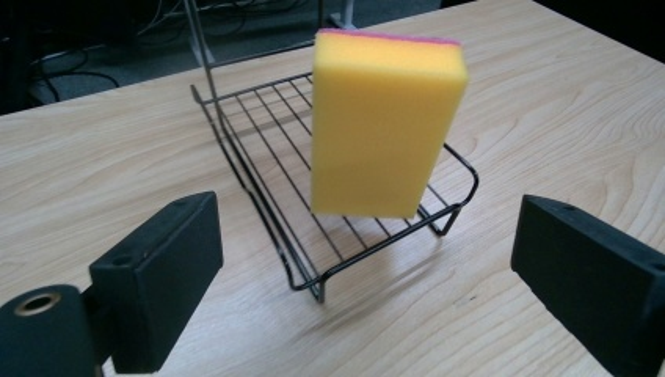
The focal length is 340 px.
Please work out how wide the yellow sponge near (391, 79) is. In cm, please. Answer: ~6.6 centimeters
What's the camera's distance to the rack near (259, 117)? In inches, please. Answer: ~13.3 inches
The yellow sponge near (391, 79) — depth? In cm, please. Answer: ~14.9 centimeters
